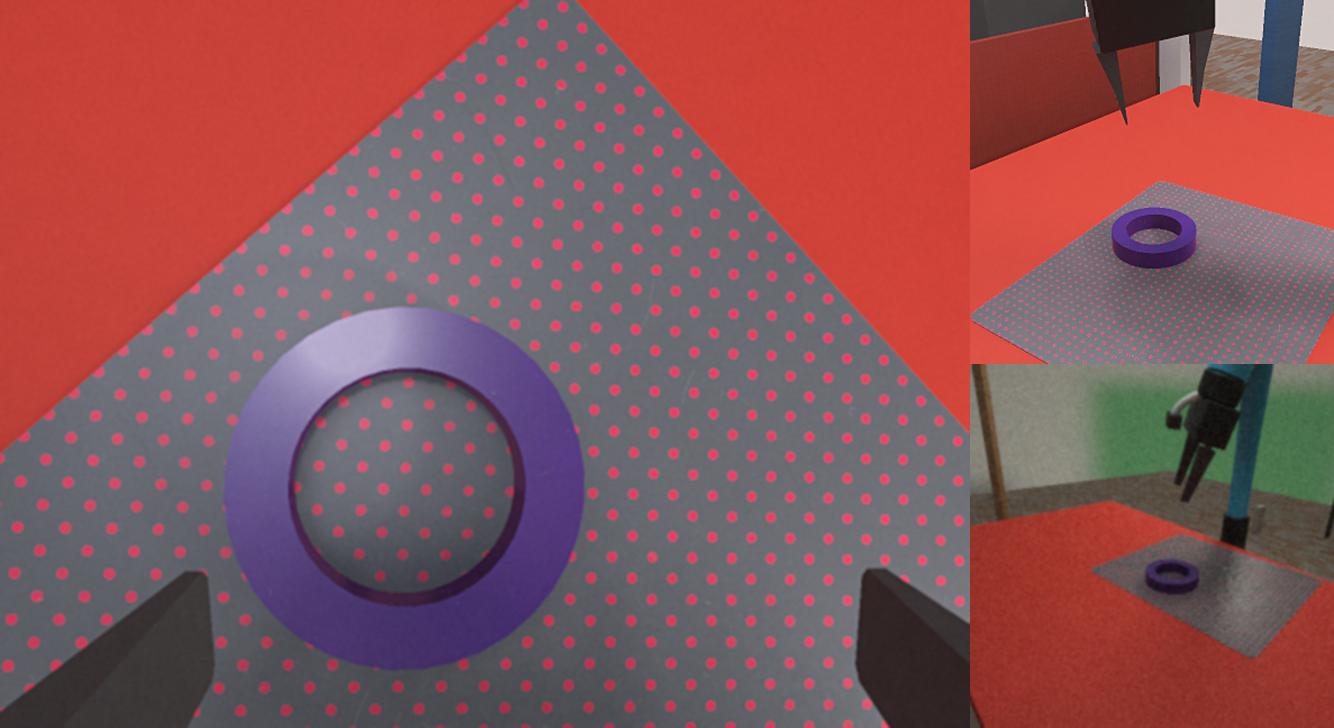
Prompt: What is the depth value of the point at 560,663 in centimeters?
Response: Close to 30.8 centimeters.

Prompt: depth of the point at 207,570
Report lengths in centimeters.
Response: Its depth is about 29.5 centimeters.

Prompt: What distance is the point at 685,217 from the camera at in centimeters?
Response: I'd say 32.5 centimeters.

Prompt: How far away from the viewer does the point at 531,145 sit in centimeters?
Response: Estimated at 32.0 centimeters.

